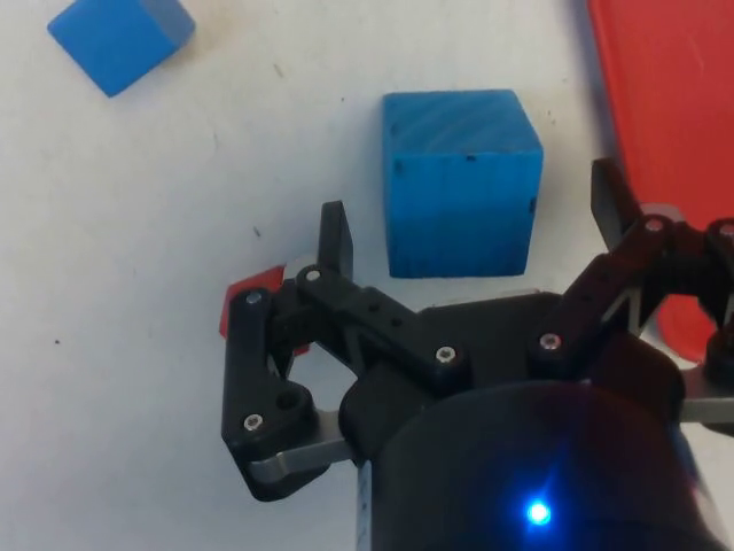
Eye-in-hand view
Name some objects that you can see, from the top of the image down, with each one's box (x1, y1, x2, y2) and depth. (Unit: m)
1. blue wooden cube: [48, 0, 195, 96], 0.218 m
2. red plastic tray: [588, 0, 734, 360], 0.255 m
3. blue wooden cube: [383, 91, 544, 278], 0.223 m
4. red block: [219, 266, 309, 356], 0.299 m

